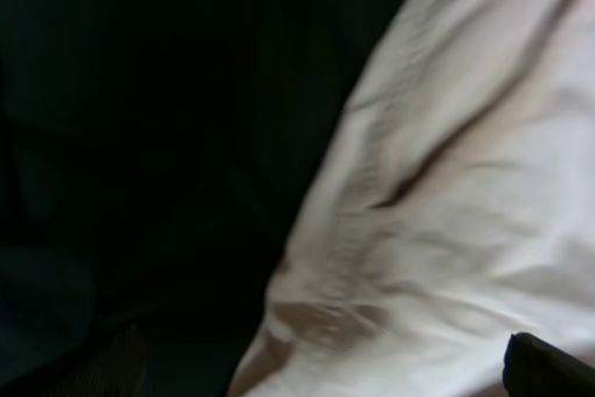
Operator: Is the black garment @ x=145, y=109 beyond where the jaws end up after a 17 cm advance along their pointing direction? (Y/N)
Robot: N.
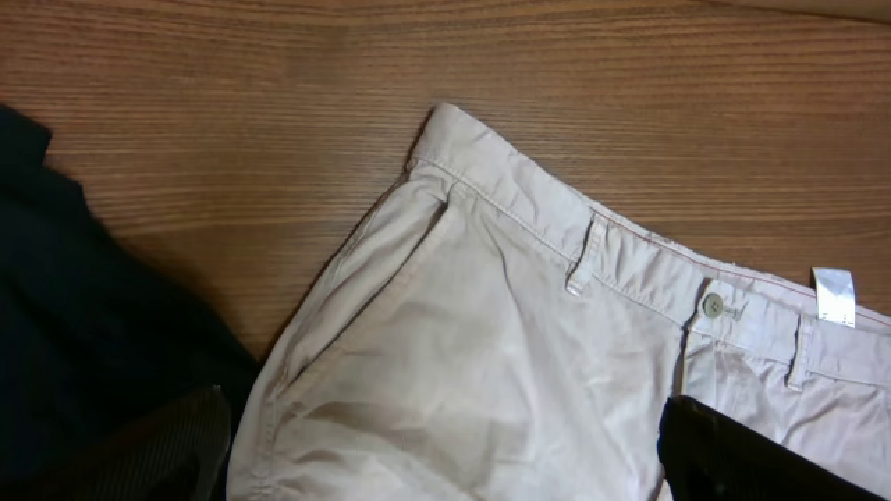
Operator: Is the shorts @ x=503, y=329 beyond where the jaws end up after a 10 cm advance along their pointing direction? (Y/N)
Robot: Y.
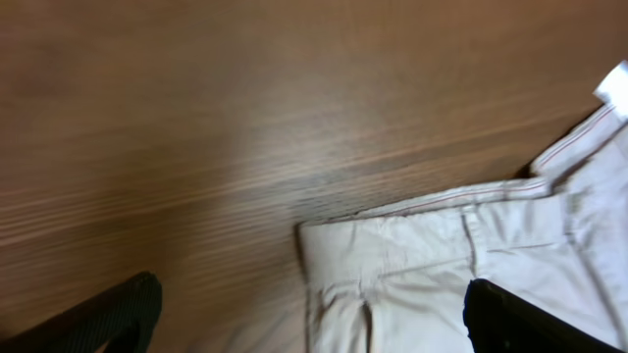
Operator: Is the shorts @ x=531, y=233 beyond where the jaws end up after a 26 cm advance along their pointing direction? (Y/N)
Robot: N.
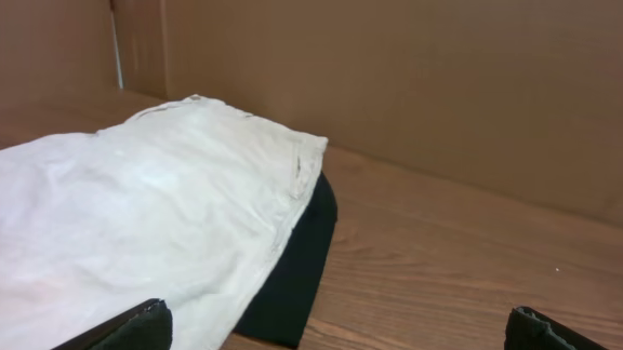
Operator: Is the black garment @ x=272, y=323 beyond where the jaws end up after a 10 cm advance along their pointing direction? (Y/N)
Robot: Y.
